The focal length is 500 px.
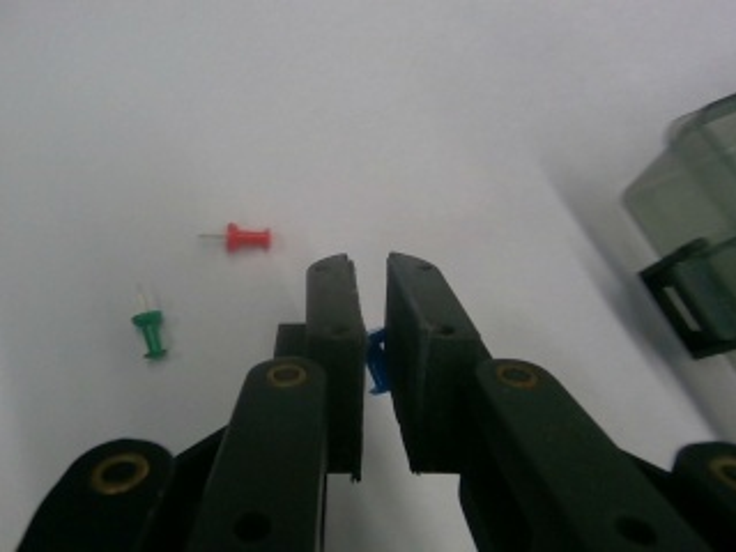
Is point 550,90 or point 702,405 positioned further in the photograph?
point 550,90

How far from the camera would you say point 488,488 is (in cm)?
6.8

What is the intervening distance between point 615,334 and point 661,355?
1.3cm

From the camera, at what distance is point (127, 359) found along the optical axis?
0.470 feet

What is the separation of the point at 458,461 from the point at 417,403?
0.011 metres

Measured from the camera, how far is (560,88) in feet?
0.570

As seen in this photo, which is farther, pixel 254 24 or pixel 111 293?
pixel 254 24

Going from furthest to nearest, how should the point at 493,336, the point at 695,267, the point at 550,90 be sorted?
1. the point at 550,90
2. the point at 493,336
3. the point at 695,267

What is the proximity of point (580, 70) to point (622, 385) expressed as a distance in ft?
0.345

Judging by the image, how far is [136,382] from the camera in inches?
5.56

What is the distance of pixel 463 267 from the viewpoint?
15.3 cm

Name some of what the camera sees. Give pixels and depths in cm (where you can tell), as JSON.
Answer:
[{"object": "green push pin", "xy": [148, 332], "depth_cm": 14.3}, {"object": "red push pin", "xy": [244, 238], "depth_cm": 15.3}, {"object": "small blue push pin", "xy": [376, 359]}]

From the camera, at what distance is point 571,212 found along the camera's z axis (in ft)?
0.523

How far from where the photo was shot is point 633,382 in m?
0.143

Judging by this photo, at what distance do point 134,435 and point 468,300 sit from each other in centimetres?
10.4

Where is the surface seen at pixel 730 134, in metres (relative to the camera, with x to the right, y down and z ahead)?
(0.102, -0.040, 0.151)

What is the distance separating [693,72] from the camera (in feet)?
0.577

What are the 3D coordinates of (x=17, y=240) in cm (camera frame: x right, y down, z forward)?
(-11.7, -1.2, 15.5)
